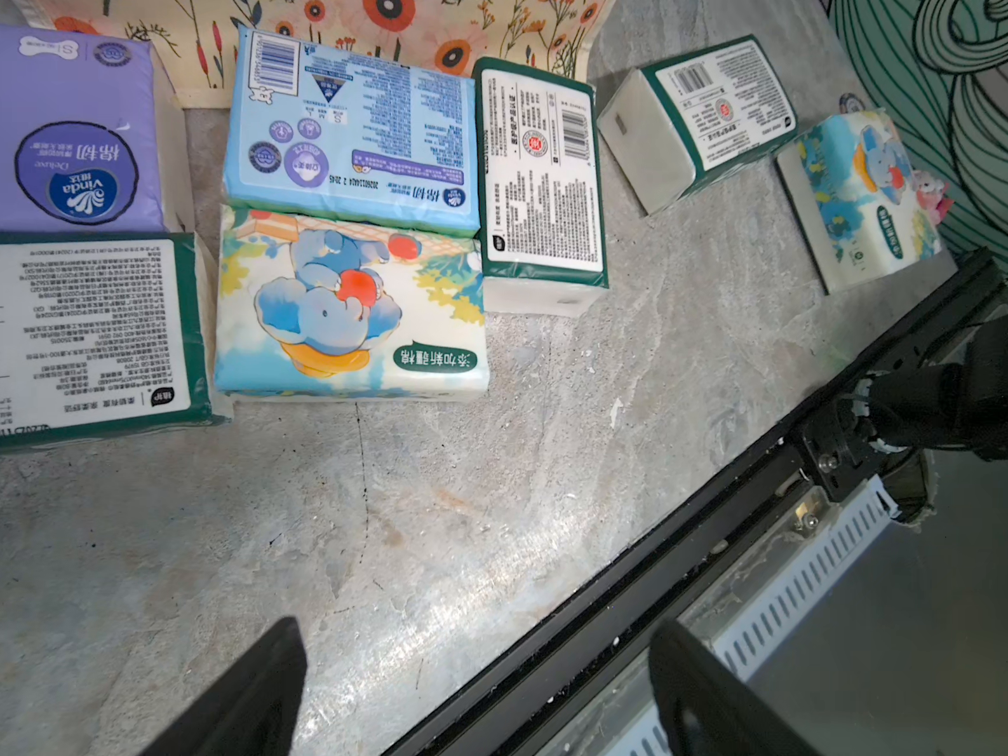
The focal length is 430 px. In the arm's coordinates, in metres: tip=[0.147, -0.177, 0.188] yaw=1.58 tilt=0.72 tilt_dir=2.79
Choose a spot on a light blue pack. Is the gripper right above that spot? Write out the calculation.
Light blue pack: pixel (351, 141)
Going straight down, the gripper lands at: (391, 532)
Error right in the picture: about -0.035 m
Error up in the picture: about 0.204 m
Picture right, in the arm's axes = (cos(yaw), sin(yaw)) = (cos(1.58), sin(1.58)) = (-0.009, 1.000)
Picture up, in the arm's axes = (-sin(yaw), cos(yaw)) = (-1.000, -0.009)
Move = error right * picture right + error up * picture up = -0.035 * (-0.009, 1.000) + 0.204 * (-1.000, -0.009) = (-0.204, -0.037) m
Target = tip + move = (0.147, -0.177) + (-0.204, -0.037) = (-0.057, -0.214) m
Length of the move = sqrt((-0.204)^2 + (-0.037)^2) = 0.207 m
Lined up (within 0.02 m)? 0.207 >= 0.02, so no
